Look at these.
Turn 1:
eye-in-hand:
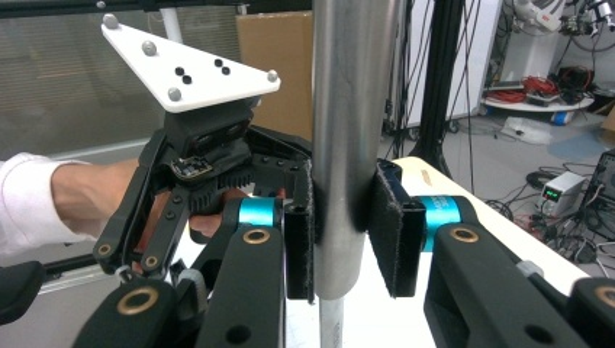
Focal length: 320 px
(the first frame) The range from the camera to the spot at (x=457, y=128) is 2.36 meters.
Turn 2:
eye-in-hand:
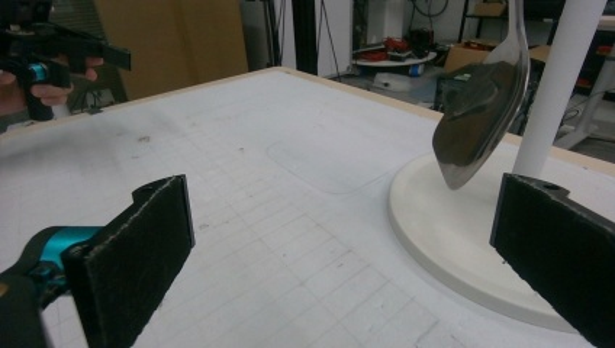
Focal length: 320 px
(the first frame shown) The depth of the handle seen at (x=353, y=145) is 0.08 meters.
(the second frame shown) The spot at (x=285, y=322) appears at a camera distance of 0.20 meters.
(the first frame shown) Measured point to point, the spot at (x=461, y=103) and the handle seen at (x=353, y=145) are 2.53 meters apart.
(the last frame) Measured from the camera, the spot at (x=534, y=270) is 0.08 meters away.
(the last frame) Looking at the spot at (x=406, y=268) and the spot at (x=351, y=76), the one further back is the spot at (x=351, y=76).
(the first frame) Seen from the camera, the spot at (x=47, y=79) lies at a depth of 2.21 meters.
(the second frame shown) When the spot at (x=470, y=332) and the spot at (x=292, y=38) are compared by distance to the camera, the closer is the spot at (x=470, y=332).
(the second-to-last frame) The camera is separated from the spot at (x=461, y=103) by 2.30 meters.
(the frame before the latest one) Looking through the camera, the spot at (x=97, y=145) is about 2.54 meters away.
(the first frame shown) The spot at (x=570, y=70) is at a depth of 2.52 meters.
